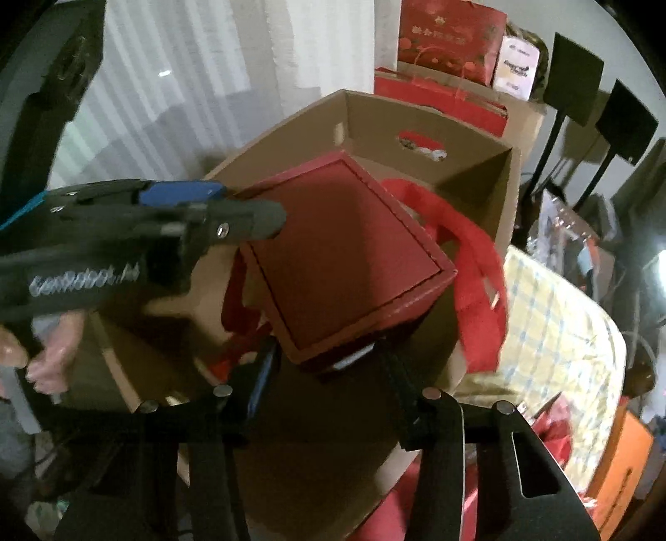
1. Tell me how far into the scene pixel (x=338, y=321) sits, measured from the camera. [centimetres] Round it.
It's roughly 10 centimetres from the lens.
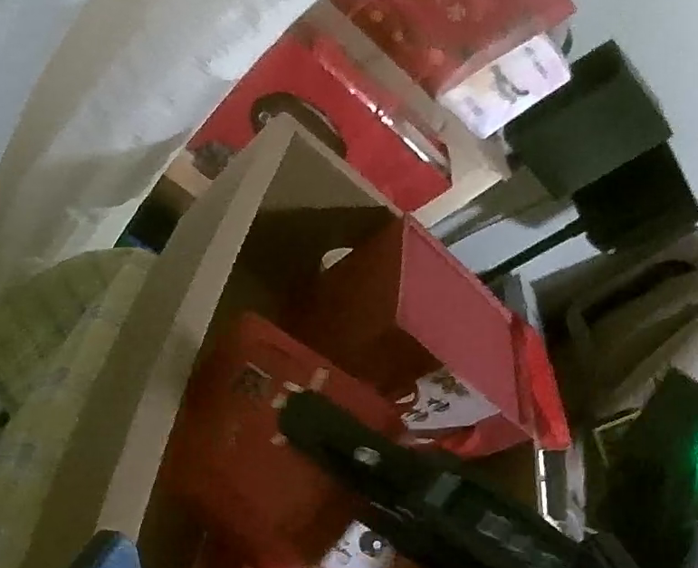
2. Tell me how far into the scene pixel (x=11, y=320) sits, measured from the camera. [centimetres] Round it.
It's roughly 37 centimetres from the lens.
